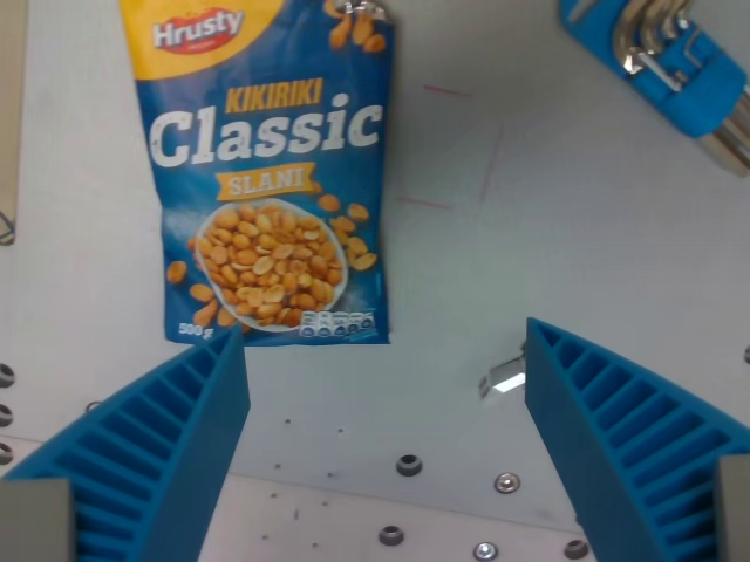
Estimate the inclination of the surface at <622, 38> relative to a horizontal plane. ~14 deg
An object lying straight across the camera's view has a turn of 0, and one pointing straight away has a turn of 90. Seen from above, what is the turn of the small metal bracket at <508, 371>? ~36 deg
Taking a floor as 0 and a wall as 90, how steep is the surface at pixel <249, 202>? ~9 deg
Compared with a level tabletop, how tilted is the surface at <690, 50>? ~17 deg
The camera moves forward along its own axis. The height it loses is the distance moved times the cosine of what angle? ~20 deg
